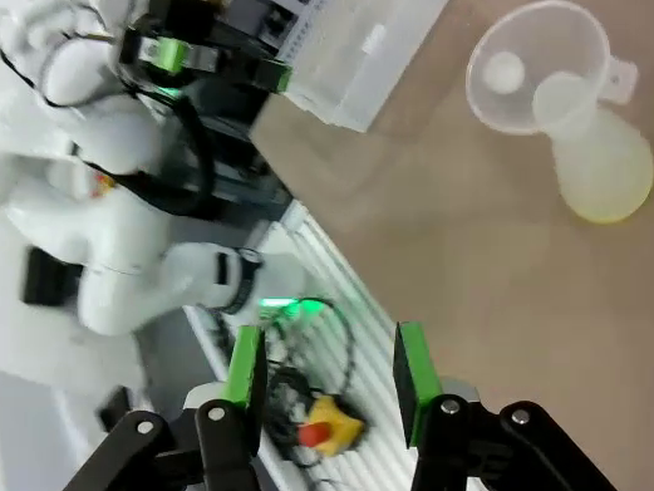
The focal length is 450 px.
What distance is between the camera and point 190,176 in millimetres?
1886

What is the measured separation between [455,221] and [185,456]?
0.466 m

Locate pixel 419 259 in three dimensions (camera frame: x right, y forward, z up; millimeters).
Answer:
(112, 541, -17)

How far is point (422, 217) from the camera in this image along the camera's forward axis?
0.549 meters

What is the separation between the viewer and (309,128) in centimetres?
73.7

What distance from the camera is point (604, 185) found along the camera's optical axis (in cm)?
33.1

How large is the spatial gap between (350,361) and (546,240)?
431mm

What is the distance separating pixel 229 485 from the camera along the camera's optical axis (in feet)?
0.268

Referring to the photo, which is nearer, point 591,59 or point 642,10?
point 591,59

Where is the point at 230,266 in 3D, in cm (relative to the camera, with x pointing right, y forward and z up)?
(-16.5, 76.8, -3.7)

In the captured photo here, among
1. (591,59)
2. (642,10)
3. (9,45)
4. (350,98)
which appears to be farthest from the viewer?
(9,45)

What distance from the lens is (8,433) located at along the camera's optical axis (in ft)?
2.820

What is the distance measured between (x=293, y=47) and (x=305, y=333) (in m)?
0.517

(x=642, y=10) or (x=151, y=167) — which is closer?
(x=642, y=10)

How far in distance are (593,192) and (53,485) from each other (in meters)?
1.133

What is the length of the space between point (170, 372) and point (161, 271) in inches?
19.66

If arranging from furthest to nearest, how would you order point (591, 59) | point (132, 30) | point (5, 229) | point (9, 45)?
point (5, 229), point (9, 45), point (132, 30), point (591, 59)

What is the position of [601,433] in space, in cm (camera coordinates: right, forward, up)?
(26.2, 35.1, -18.0)

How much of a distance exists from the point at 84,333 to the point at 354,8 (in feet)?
9.245

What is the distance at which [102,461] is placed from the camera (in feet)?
0.273

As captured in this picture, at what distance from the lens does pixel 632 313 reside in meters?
0.356

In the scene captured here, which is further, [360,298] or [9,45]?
[9,45]

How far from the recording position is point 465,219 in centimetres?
50.6
